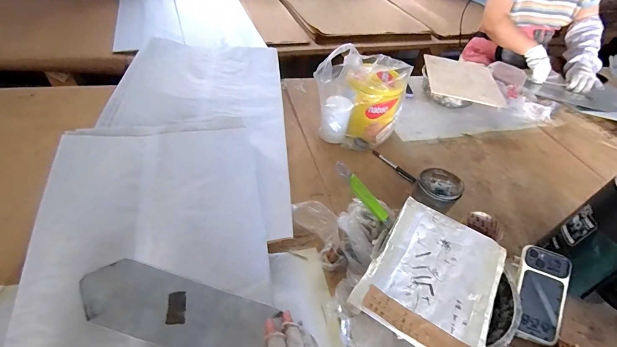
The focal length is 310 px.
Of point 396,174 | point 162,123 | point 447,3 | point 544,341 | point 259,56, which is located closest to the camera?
point 544,341

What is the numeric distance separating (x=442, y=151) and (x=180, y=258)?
0.69 meters

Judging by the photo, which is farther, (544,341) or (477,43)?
(477,43)

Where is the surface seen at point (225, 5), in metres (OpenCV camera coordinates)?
(-0.426, -0.864, 1.604)

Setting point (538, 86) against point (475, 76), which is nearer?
point (475, 76)

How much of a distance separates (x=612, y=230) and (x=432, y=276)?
309 millimetres

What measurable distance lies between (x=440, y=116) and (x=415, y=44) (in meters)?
0.85

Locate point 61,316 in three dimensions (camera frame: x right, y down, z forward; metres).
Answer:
(-0.344, 0.199, 0.434)

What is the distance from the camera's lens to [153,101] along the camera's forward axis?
717mm

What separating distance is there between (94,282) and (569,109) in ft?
4.65

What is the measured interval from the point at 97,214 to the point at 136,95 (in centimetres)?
33.8

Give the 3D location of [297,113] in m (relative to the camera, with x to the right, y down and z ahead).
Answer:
(-0.030, -0.168, 0.877)

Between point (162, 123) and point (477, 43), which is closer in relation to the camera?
point (162, 123)

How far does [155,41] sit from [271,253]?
2.509ft

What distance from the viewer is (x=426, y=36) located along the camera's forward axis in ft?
5.47

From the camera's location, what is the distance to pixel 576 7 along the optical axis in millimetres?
1208

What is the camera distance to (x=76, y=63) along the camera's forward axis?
1168 millimetres

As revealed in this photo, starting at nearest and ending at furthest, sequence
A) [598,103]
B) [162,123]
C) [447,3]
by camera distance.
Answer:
1. [162,123]
2. [598,103]
3. [447,3]

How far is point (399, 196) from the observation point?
702mm

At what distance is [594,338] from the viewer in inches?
20.52

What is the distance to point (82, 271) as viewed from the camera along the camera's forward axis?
0.47 metres

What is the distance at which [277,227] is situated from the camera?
0.57m

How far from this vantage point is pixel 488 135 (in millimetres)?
923
